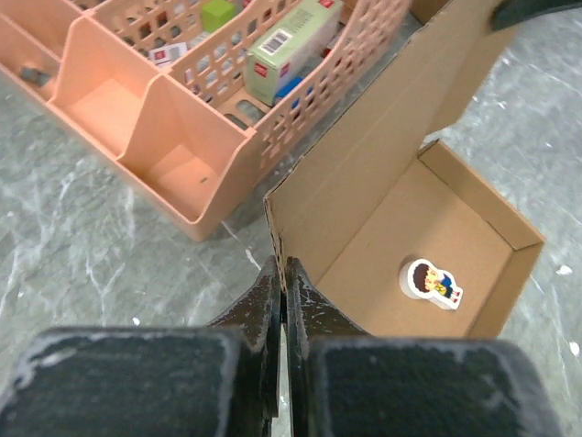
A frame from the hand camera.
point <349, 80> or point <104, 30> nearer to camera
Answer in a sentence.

Point <104, 30> is closest.

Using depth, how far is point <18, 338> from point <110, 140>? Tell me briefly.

Close to 0.166 m.

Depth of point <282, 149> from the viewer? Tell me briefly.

0.330 m.

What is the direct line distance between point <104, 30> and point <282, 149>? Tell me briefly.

Roughly 0.165 m in a straight line.

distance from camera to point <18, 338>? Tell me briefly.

Approximately 0.257 m.

